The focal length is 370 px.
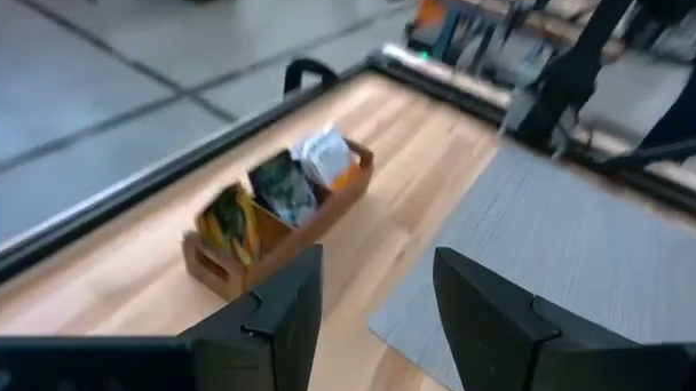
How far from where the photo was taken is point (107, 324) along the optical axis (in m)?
0.330

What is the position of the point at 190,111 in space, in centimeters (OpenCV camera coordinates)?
(-95.0, -50.8, 225.2)

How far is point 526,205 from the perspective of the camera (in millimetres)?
559

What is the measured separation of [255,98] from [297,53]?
834mm

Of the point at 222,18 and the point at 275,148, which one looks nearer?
the point at 275,148

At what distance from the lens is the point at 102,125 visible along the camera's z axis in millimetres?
2025

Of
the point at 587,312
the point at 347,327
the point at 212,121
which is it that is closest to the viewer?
the point at 347,327

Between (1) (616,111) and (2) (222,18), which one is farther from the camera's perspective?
(2) (222,18)

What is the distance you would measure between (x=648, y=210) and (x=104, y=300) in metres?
0.784

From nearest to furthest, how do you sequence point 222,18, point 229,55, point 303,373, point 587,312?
point 303,373 → point 587,312 → point 229,55 → point 222,18

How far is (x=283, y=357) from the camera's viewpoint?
2.41 inches

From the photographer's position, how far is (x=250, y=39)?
3.134 metres

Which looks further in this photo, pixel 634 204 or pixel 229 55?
pixel 229 55

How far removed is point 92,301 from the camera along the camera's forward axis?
1.122 feet

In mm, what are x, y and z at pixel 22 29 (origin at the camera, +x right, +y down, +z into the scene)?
(-2264, -1158, 2608)

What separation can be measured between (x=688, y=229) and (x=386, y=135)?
518 millimetres

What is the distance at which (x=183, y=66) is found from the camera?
2617 millimetres

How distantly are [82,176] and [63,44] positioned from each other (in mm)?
1443

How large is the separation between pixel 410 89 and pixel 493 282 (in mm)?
754

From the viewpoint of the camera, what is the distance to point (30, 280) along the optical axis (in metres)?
0.347

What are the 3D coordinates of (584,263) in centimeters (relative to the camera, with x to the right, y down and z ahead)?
(31.7, 9.1, 48.8)

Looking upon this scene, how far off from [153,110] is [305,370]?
246.5 cm

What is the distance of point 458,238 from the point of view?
1.577 feet
